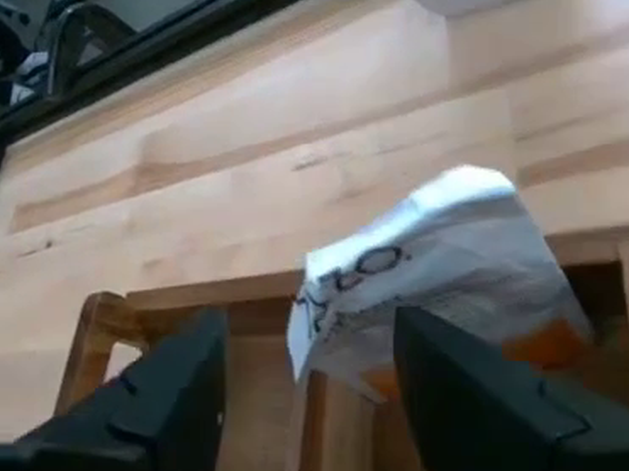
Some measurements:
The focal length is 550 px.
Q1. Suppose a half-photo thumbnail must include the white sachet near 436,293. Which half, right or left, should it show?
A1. right

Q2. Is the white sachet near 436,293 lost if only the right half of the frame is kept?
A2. no

